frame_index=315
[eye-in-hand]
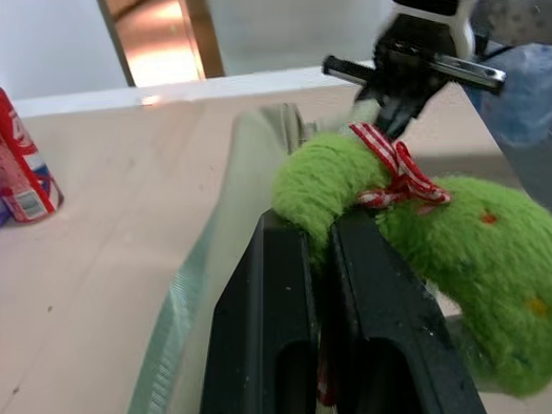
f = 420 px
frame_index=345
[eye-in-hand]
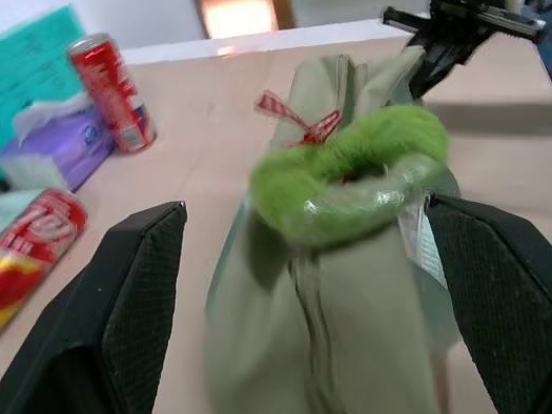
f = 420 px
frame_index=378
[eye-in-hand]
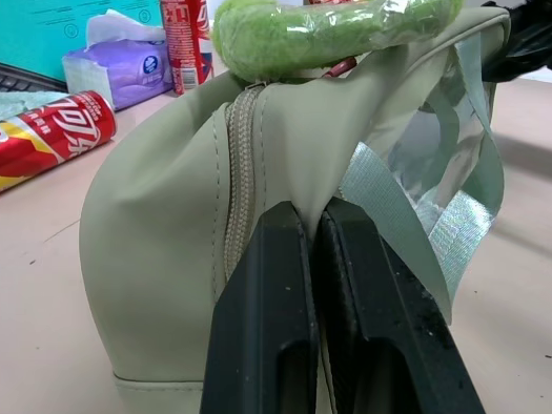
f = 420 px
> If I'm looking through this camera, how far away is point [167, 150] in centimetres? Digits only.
12.7
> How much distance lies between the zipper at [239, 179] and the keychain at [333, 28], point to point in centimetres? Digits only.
4.8
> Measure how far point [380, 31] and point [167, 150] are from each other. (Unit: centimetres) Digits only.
7.1
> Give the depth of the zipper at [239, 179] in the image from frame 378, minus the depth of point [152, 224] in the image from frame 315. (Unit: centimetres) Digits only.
-29.3
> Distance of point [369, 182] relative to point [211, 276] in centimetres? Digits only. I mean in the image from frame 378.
5.2
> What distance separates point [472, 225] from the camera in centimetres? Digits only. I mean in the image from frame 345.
8.2
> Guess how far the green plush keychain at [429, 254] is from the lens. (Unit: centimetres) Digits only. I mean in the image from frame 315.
8.4
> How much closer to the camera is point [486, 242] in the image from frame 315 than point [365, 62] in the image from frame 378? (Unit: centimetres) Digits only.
4.5
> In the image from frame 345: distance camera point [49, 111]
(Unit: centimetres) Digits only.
46.4
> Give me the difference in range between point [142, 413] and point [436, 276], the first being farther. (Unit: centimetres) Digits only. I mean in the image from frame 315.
16.7
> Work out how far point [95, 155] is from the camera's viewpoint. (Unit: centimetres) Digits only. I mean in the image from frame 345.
49.9
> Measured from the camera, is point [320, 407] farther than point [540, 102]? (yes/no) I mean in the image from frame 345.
no
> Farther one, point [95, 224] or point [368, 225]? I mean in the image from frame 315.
point [95, 224]
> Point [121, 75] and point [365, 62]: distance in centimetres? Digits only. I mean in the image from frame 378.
41.2
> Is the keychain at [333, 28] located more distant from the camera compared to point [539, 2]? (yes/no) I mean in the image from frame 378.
no
